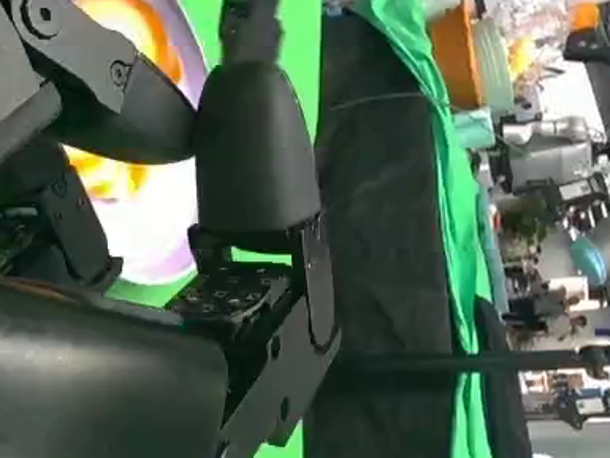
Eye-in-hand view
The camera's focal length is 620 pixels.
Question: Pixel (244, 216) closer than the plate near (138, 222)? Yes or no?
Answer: Yes.

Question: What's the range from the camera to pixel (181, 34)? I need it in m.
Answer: 0.413 m.

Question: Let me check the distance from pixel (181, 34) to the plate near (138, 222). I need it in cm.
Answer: 14.1 cm.

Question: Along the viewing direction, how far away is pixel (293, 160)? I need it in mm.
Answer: 133 mm.

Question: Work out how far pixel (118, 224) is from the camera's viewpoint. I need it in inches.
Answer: 13.6 in.

